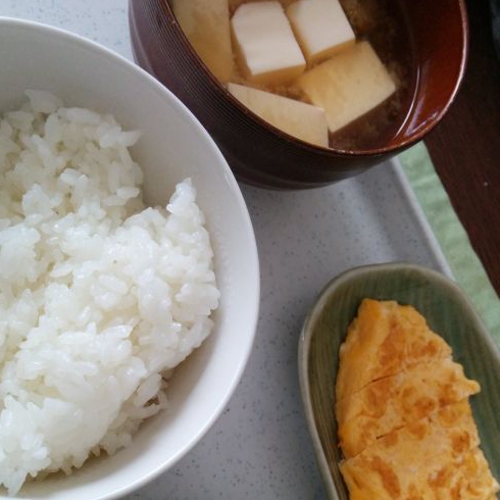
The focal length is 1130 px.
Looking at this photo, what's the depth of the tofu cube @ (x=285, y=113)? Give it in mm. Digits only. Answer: 338
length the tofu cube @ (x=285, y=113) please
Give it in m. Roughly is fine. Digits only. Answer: 0.03
